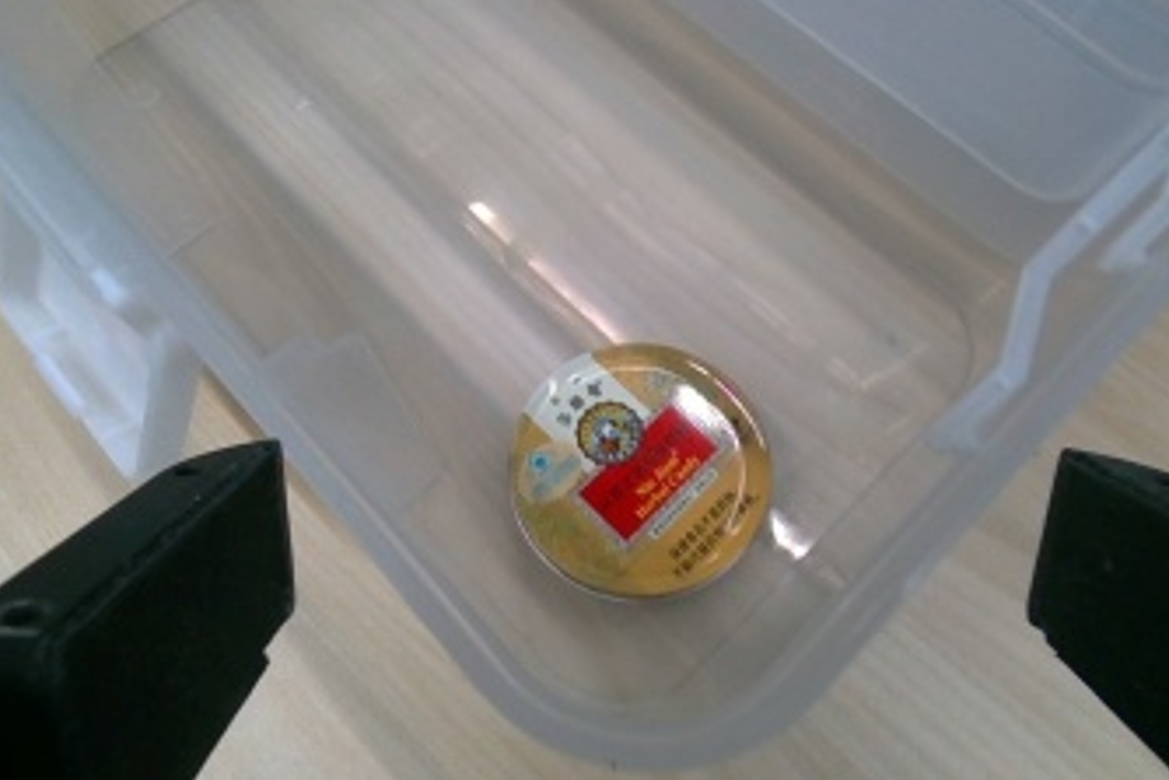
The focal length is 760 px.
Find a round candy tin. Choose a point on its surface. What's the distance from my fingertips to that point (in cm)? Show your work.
Where the fingertips would meet: at (643, 453), depth ≈ 11.2 cm
Round candy tin: at (638, 466), depth ≈ 20.5 cm
Ahead = object depth - fingertip depth = 20.5 - 11.2 = 9.3 cm
Right of the fingertips ≈ 0.6 cm
Down from the fingertips ≈ 0.9 cm
Straight-line distance = sqrt(ahead^2 + right^2 + down^2) = sqrt(9.3^2 + 0.6^2 + 0.9^2) = 9.4 cm
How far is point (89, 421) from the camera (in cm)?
17.7
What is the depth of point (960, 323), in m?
0.249
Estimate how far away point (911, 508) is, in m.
0.228
